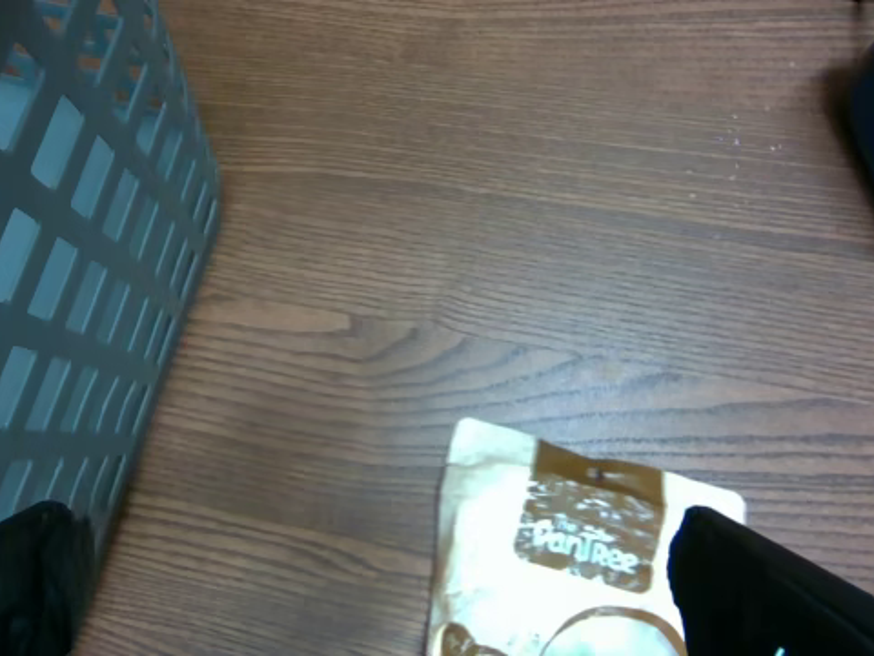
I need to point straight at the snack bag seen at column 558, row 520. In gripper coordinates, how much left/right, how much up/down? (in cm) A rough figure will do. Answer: 10 centimeters to the right / 16 centimeters down.
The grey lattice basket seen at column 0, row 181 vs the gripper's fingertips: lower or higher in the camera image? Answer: Higher.
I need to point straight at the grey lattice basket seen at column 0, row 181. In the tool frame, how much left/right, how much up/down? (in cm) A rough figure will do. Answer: 10 centimeters to the left / 4 centimeters up.
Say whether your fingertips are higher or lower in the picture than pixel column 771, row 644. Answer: Higher.
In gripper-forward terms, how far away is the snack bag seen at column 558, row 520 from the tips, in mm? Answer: 169 millimeters.
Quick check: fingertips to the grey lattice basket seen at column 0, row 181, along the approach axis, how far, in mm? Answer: 94 millimeters.
